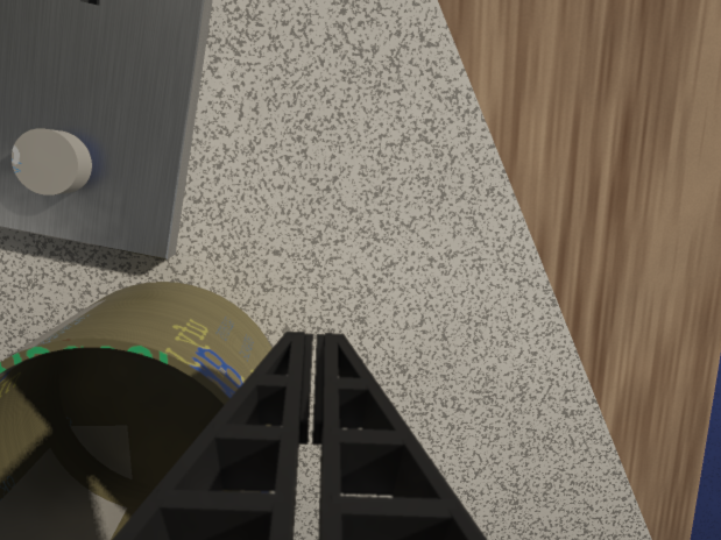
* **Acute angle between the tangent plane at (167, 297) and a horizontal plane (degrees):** 90
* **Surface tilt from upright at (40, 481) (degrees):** 0
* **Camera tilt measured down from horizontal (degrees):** 77
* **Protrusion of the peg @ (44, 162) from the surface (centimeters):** 1
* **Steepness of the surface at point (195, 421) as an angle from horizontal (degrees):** 0
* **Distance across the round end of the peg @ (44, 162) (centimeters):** 2
